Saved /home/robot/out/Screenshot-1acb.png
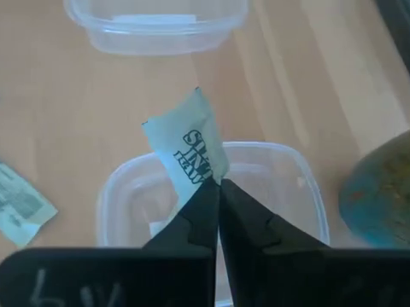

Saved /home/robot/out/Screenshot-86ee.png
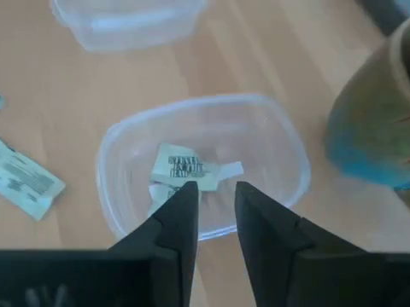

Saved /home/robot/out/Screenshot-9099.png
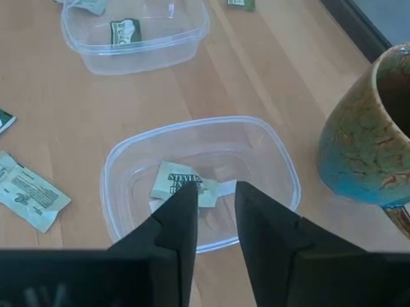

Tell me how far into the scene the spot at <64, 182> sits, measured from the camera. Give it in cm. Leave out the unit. 24.0
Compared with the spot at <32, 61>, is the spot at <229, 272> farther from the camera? No.
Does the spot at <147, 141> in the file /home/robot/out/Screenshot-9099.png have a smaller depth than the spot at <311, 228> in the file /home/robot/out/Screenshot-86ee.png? No.
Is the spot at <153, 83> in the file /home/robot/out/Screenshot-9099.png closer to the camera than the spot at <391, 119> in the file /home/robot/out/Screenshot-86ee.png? No.
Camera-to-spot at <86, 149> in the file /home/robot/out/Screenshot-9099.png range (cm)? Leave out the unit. 25.6
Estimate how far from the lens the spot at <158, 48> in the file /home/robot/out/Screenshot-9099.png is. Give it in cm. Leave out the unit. 27.5
